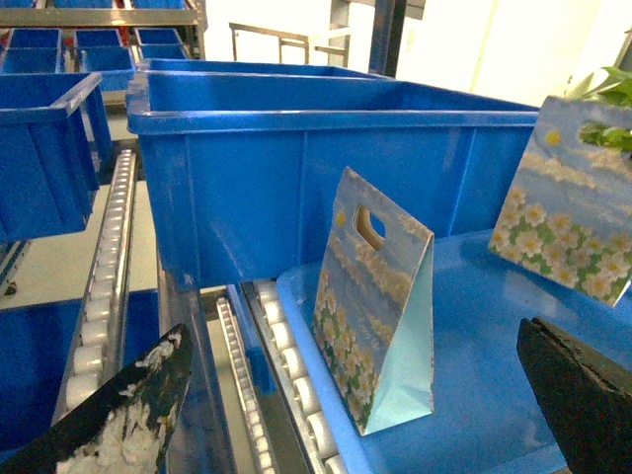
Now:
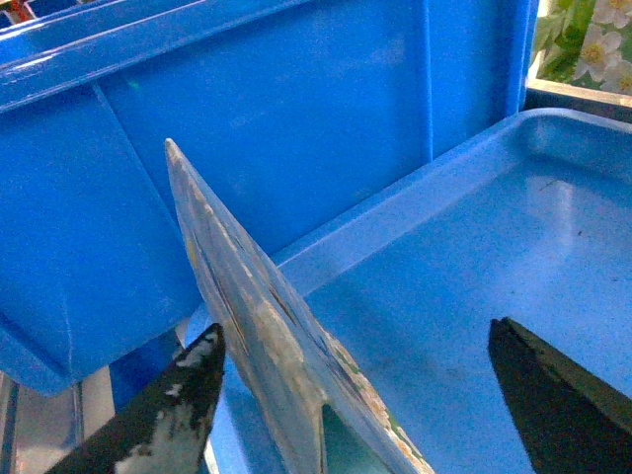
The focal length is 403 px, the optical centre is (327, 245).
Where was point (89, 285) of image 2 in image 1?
[244, 229]
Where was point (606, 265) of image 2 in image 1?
hidden
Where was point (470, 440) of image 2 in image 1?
[435, 375]
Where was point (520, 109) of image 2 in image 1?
hidden
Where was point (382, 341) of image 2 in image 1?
hidden
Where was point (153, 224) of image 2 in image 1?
[291, 209]
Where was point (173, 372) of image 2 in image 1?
on the gripper
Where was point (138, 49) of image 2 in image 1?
[333, 123]
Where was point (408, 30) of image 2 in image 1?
[457, 157]
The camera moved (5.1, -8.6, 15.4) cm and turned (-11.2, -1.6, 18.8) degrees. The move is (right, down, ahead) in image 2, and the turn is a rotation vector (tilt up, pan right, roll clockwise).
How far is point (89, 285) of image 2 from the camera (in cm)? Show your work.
Match in image 1: (244, 229)
Lens distortion: small
Without the rotation = (244, 229) rotated by (11.2, 1.6, -18.8) degrees = (240, 177)
Shift in x = 240 - 89 = 151 px
Pixels from centre = 240 - 327 = -87 px
Depth = (focal length × move right - pixels from centre × move ahead) / shift = (403 × 5.1 - (-87) × 15.4) / 151 = (2055.3 - (-1339.8)) / 151 = 3395.1 / 151 = 22.5 cm
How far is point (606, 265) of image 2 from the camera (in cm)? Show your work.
Match in image 1: hidden, so can't triangulate
Depth by eye ≈ 24.0 cm
